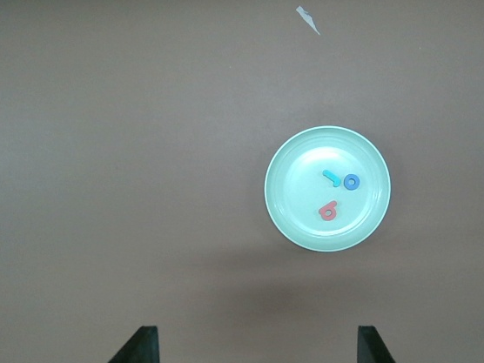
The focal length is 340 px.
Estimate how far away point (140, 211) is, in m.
0.56
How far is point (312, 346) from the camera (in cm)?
58.1
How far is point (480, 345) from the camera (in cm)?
57.2
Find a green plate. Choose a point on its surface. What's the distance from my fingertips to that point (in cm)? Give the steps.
Where the fingertips would meet: pixel (259, 333), depth ~ 16.4 cm
Green plate: pixel (326, 184), depth ~ 54.5 cm
Forward = object depth - fingertip depth = 54.5 - 16.4 = 38.1 cm
Right of the fingertips ~ 8.5 cm
Down from the fingertips ~ -9.6 cm
Total distance = sqrt(forward**2 + right**2 + down**2) = sqrt(38.1**2 + 8.5**2 + (-9.6)**2) = 40.2 cm
